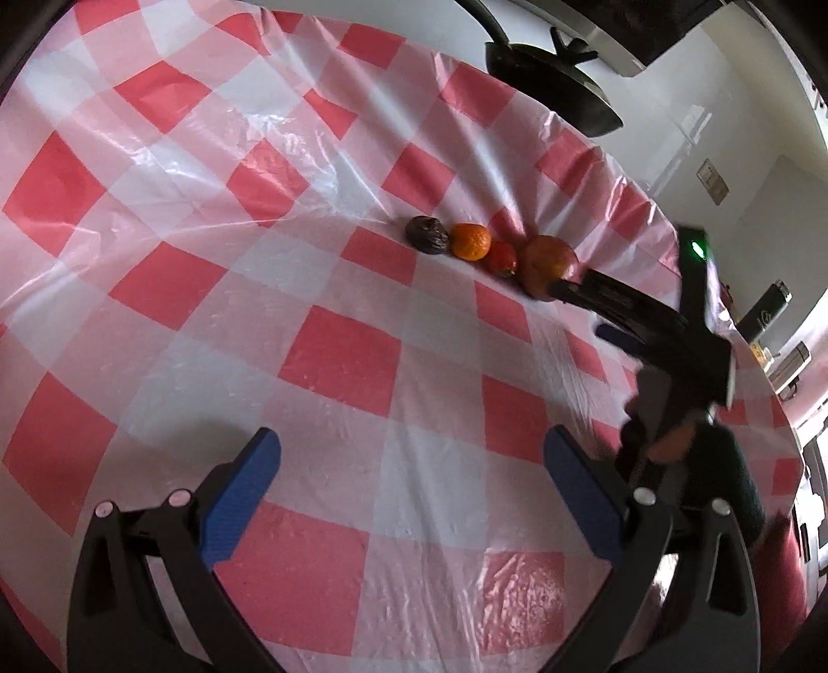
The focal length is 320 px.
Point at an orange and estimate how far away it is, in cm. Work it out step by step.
Location: (470, 239)
Endpoints: (470, 223), (470, 261)
Size in pixels = 261 − 223 = 38 px
Actual size ≈ 3.5 cm
Depth = focal length × actual size / size in pixels = 320 × 3.5 / 38 = 29.5 cm
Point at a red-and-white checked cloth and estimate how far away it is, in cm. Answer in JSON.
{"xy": [213, 174], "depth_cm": 15.3}
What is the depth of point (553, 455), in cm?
9.9
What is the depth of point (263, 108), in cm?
16.5
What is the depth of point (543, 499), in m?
0.16
